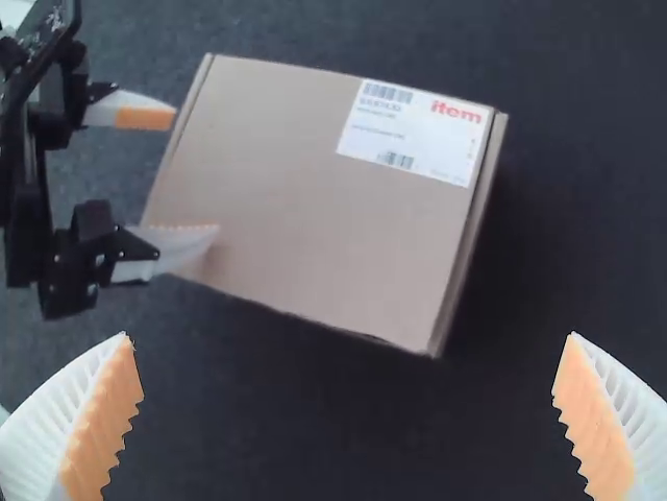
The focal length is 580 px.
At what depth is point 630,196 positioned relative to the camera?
338 millimetres

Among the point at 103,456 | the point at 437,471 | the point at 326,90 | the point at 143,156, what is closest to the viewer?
the point at 103,456

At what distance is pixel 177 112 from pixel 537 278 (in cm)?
29.1

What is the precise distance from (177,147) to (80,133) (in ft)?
0.62

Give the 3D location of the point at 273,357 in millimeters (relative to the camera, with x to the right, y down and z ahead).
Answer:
(-44, 62, 371)

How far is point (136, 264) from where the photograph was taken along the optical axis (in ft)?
0.87

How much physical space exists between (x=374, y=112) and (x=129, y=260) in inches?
5.59

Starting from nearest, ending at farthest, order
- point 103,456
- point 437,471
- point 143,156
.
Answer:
point 103,456
point 437,471
point 143,156

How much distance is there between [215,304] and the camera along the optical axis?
385mm

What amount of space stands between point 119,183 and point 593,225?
0.35 m

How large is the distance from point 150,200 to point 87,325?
15.4 centimetres

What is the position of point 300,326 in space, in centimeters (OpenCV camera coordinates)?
(-2.6, 4.1, 37.0)

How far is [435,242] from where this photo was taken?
0.865 feet

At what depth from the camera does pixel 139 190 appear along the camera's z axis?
414mm

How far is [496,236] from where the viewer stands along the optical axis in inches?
13.92

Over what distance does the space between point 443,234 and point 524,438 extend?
155mm

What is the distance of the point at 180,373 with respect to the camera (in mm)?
383

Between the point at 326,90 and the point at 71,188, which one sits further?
the point at 71,188

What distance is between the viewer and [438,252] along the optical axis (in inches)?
10.34

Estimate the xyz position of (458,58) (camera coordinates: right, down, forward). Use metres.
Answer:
(0.083, -0.145, 0.378)

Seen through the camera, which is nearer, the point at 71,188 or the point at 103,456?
the point at 103,456

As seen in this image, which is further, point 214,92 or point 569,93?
point 569,93

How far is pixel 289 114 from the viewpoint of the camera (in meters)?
0.29
